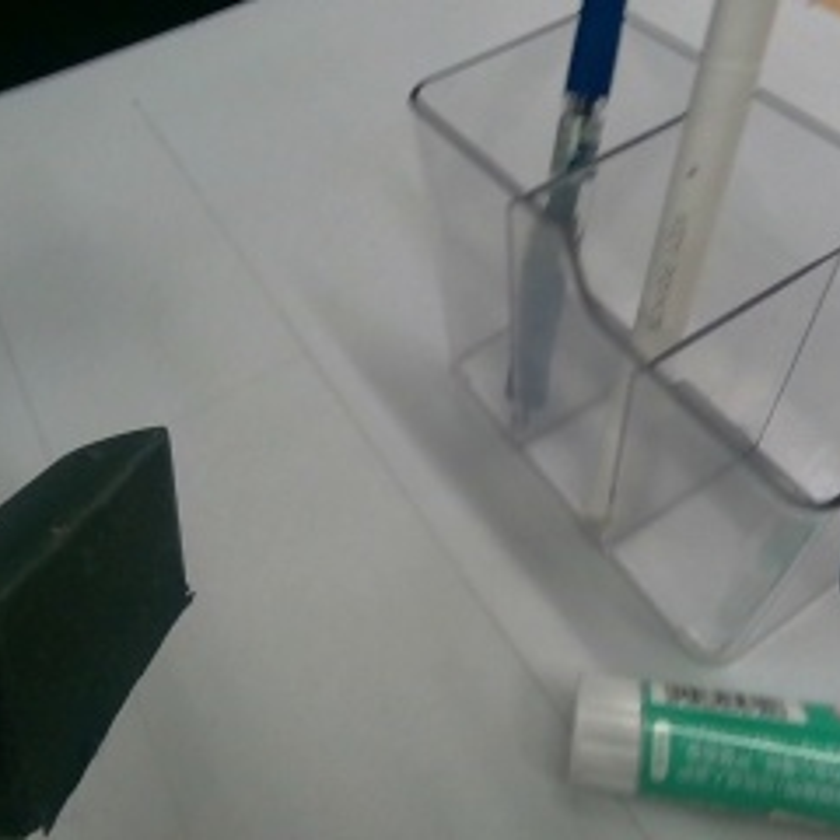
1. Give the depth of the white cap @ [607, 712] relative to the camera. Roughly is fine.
7in
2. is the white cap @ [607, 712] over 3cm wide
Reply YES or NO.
NO
